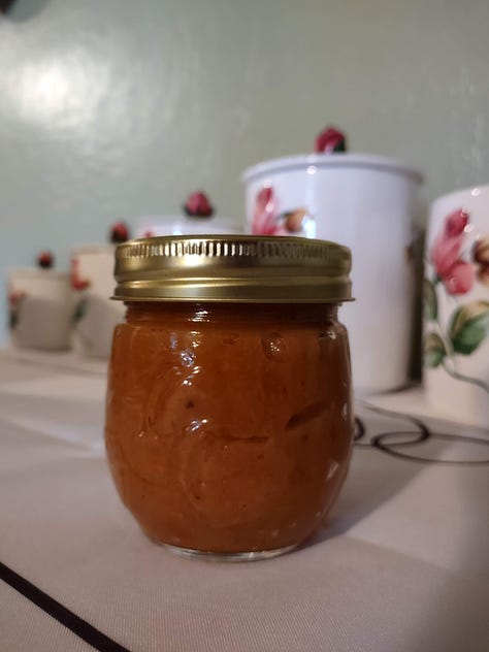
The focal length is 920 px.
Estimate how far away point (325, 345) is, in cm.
30.6
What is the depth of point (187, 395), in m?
0.296
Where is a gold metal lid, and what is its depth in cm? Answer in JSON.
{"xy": [232, 268], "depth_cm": 29.3}
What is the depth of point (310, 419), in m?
0.300
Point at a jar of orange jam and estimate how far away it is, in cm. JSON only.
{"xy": [229, 390], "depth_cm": 29.4}
